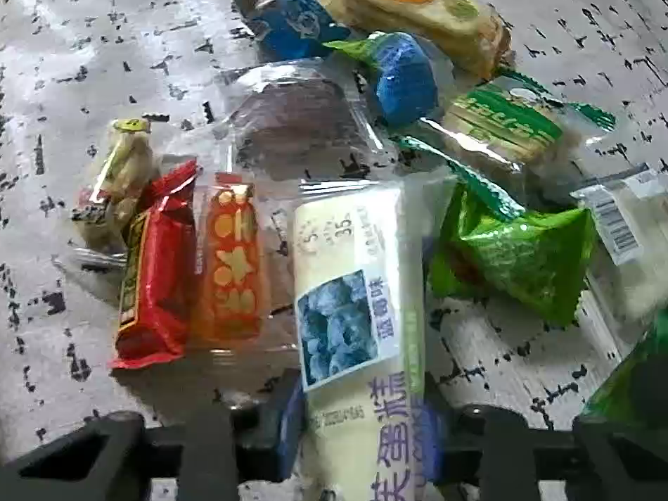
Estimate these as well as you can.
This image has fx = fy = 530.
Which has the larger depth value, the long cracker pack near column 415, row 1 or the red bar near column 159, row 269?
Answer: long cracker pack
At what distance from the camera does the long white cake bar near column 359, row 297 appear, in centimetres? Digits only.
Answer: 14.4
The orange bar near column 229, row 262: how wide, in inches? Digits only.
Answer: 0.8
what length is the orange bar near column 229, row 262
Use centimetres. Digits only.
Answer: 5.2
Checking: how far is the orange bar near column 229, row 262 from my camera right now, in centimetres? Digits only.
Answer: 15.4
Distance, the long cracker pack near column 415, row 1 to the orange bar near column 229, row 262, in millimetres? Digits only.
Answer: 157
